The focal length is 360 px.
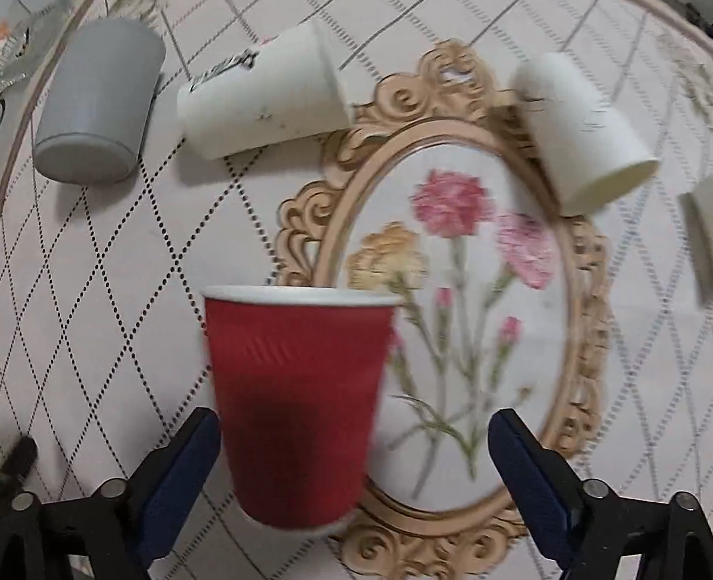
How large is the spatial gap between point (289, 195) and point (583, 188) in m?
0.165

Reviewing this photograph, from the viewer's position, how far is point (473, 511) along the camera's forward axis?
0.186 meters

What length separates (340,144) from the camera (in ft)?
0.695

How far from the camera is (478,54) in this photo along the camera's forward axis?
0.714ft

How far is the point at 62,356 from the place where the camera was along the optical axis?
8.00 inches

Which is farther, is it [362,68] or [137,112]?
[362,68]

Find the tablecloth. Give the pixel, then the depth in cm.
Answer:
(121, 243), 21.0 cm

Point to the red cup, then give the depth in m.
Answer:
(298, 408), 0.123 m

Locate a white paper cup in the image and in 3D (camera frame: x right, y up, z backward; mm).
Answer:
[262, 92], at (-46, 98, -158)

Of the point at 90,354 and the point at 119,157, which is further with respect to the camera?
the point at 90,354

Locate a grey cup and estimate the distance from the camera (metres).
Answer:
[99,101], 0.154 metres

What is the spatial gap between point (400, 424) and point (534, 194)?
0.163 metres

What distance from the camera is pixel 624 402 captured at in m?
0.190

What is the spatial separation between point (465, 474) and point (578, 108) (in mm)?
218

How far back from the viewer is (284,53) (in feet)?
0.490

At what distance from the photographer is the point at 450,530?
0.185 metres

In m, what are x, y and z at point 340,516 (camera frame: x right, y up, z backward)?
(-0.007, -0.101, -0.141)

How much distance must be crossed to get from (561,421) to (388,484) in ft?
0.375

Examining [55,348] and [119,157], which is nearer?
[119,157]

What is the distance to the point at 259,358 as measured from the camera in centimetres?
12.0

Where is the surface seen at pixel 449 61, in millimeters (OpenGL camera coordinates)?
(66, 164, -217)
